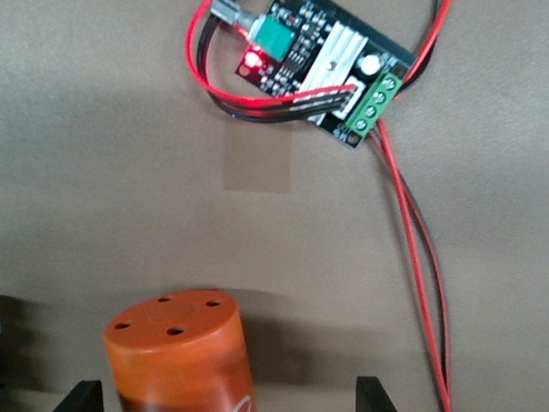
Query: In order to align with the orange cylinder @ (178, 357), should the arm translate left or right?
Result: My answer: left.
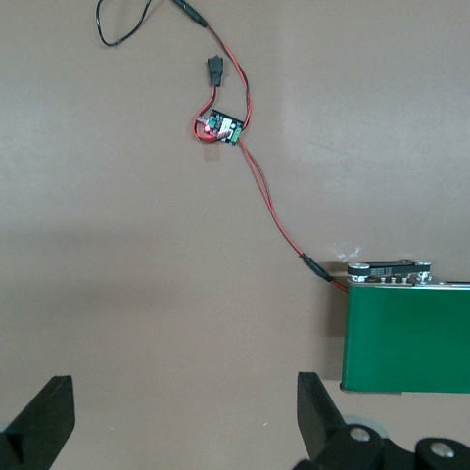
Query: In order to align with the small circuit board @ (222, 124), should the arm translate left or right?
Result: My answer: right.
